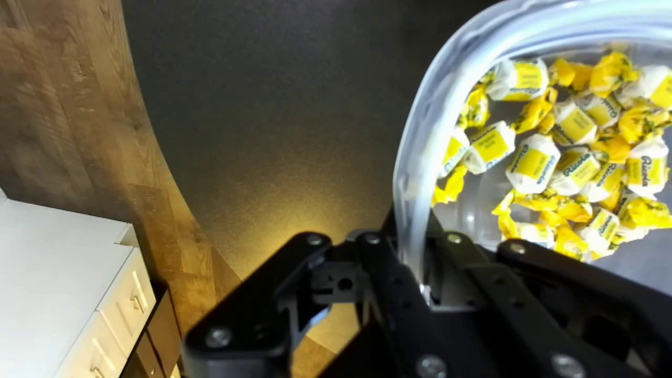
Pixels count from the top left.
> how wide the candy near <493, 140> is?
Something like 0.7 in.
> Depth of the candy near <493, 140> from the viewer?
It's about 7.4 in away.
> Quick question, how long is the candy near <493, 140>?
Around 1.1 in, longest side.
